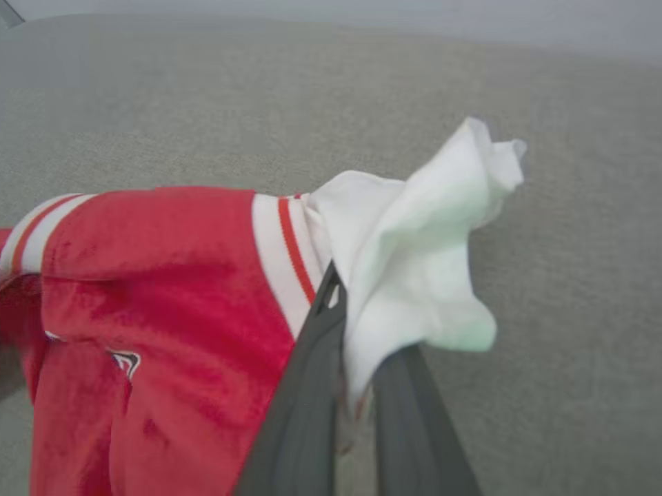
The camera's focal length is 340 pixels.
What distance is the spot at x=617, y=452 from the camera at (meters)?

~0.129 meters

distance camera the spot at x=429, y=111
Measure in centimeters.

~21.8 centimeters

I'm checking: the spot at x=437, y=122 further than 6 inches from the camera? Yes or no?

Yes

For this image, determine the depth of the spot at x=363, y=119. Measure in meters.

~0.224 meters

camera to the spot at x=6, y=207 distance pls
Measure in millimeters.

~253 millimeters

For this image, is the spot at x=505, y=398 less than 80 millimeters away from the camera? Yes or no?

No

